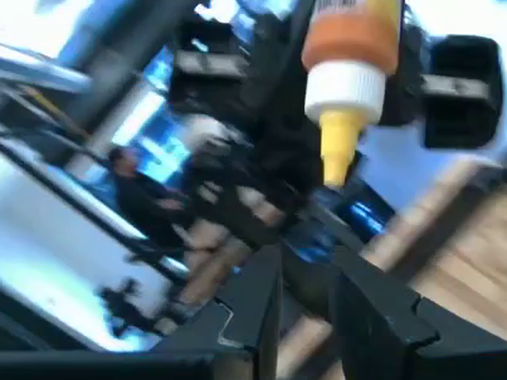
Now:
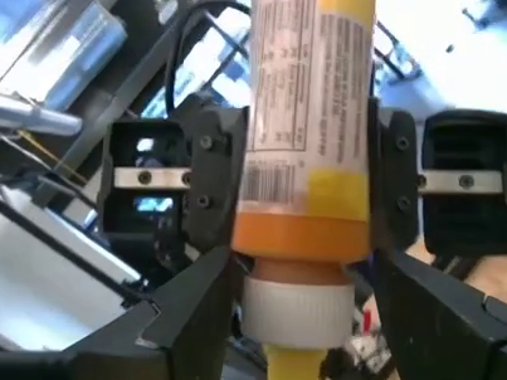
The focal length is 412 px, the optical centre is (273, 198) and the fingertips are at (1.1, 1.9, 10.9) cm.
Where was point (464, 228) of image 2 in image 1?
[454, 134]
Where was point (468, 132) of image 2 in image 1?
[463, 54]
